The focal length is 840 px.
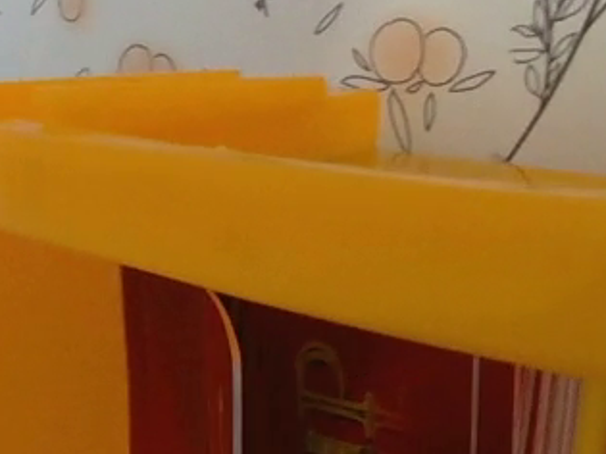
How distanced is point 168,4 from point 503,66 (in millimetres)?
69

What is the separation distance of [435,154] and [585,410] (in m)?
0.045

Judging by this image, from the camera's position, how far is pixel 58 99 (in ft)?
0.307

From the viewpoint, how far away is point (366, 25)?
0.140 meters

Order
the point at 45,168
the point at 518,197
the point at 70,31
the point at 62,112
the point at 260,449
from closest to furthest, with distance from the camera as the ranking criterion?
the point at 518,197 < the point at 45,168 < the point at 62,112 < the point at 260,449 < the point at 70,31

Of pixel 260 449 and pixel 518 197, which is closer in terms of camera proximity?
pixel 518 197

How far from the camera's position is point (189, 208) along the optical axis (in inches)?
2.49

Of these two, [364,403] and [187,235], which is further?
[364,403]

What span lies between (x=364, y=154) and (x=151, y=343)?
0.150 feet

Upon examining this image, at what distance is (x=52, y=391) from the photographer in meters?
0.121

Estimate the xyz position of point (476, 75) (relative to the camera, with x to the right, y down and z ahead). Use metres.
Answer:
(0.026, -0.023, 0.130)

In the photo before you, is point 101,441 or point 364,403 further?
point 101,441

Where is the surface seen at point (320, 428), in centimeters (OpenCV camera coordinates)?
(0.2, 2.7, 11.2)

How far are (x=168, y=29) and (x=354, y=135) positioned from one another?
0.171ft

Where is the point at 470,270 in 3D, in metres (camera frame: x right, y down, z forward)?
(0.010, 0.003, 0.052)

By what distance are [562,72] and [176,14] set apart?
7.5 centimetres

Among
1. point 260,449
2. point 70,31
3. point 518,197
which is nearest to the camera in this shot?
point 518,197

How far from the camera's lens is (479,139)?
5.18 inches

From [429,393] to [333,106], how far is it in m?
0.048

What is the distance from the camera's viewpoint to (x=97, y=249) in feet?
0.227

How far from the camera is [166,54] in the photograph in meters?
0.166

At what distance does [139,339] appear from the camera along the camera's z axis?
0.421ft

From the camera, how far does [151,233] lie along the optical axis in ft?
0.215
